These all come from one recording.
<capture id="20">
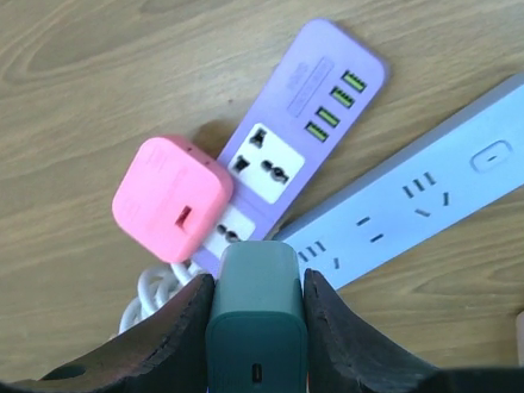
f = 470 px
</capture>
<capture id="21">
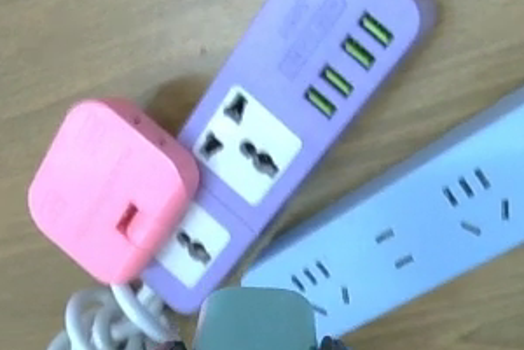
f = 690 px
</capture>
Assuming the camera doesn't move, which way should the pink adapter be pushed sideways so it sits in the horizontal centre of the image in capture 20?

right

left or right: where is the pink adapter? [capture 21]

left

